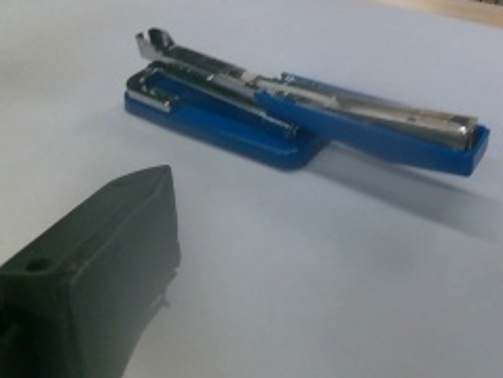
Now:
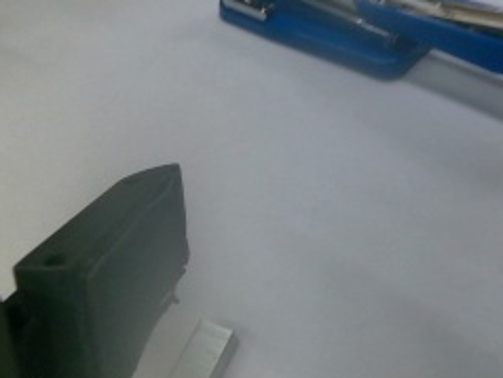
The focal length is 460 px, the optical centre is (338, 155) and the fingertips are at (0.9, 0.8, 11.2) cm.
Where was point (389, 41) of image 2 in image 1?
[290, 132]
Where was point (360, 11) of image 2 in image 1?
[260, 104]
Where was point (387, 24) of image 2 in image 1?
[287, 116]
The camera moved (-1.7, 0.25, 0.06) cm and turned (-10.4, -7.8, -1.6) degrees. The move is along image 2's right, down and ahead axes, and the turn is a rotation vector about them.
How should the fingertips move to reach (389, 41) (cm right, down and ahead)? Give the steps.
Same point in image 1: (290, 132)
Lens distortion: small
Corrected for the turn = (290, 132) rotated by (10.4, 7.8, 1.6) degrees = (354, 46)
Disparity in x = 354 - 389 = -35 px
Pixels from centre = 354 - 338 = 16 px
Depth = (focal length × move right - pixels from centre × move ahead) / disparity = (460 × (-1.7) - 16 × 0.06) / (-35) = (-782 - 0.96) / (-35) = -782.96 / (-35) = 22.4 cm
Right of the camera = (x - centre x) × depth / focal length = (389 - 338) × 22.4 / 460 = 2.5 cm
Down from the camera = (y - centre y) × depth / focal length = (41 - 155) × 22.4 / 460 = -5.6 cm
Offset = (right, down, depth) - fingertips = (2.5, -5.6, 22.4) - (0.9, 0.8, 11.2) = (1.6, -6.4, 11.2) cm
Between the fingers? no
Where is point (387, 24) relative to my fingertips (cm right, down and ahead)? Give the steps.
Same point in image 1: (287, 116)
Lens distortion: small
Corrected for the turn = (287, 116) rotated by (10.4, 7.8, 1.6) degrees = (352, 29)
Disparity in x = 352 - 387 = -35 px
Pixels from centre = 352 - 338 = 14 px
Depth = (focal length × move right - pixels from centre × move ahead) / disparity = (460 × (-1.7) - 14 × 0.06) / (-35) = (-782 - 0.84) / (-35) = -782.84 / (-35) = 22.4 cm
Right of the camera = (x - centre x) × depth / focal length = (387 - 338) × 22.4 / 460 = 2.4 cm
Down from the camera = (y - centre y) × depth / focal length = (24 - 155) × 22.4 / 460 = -6.4 cm
Offset = (right, down, depth) - fingertips = (2.4, -6.4, 22.4) - (0.9, 0.8, 11.2) = (1.5, -7.2, 11.2) cm
Between the fingers? no
